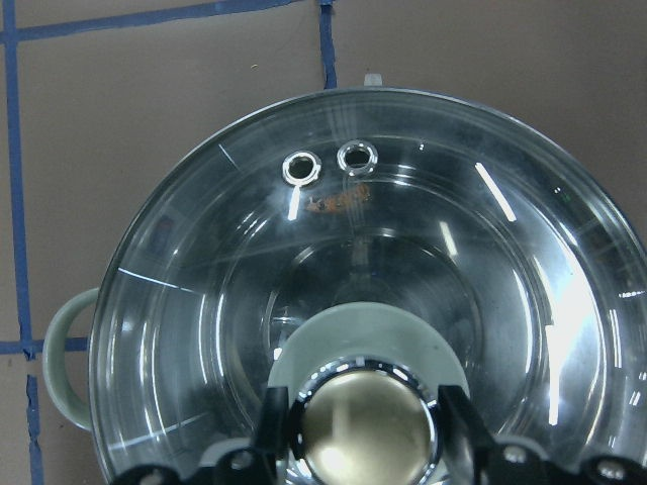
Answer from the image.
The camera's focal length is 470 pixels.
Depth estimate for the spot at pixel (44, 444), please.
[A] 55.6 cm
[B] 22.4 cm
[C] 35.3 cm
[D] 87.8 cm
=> C
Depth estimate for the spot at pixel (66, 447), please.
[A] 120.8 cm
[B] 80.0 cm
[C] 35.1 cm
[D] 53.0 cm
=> C
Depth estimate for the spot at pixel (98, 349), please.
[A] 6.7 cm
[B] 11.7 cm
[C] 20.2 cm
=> C
